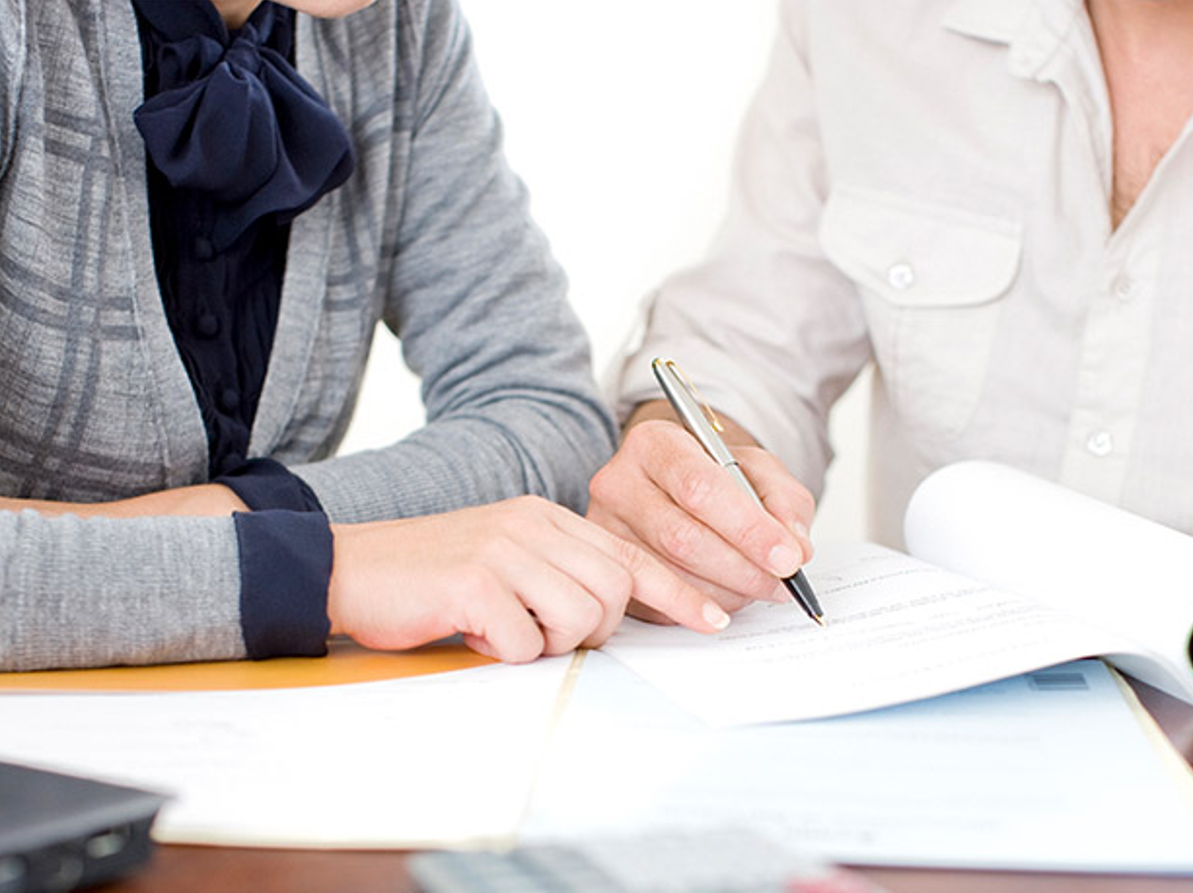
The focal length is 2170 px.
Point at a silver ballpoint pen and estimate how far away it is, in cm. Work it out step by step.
Location: (724, 460)
Endpoints: (660, 358), (824, 625)
Span in pixels = sqrt((824 - 660)^2 + (625 - 358)^2) = 313 px
Actual span ≈ 12.3 cm
Distance from the camera = focal length * actual span / span in pixels = 2170 * 12.3 / 313 = 85.3 cm
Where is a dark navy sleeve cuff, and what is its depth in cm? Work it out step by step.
Location: (285, 582)
Endpoints: (279, 510), (287, 656)
Span in pixels = sqrt((287 - 279)^2 + (656 - 510)^2) = 146 px
Actual span ≈ 4.9 cm
Distance from the camera = focal length * actual span / span in pixels = 2170 * 4.9 / 146 = 72.8 cm
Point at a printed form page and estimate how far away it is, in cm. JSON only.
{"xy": [898, 781], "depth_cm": 61.9}
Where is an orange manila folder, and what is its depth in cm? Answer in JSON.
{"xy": [240, 674], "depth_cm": 71.0}
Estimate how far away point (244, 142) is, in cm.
86.2
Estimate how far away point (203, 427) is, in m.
0.90
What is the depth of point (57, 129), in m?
0.83
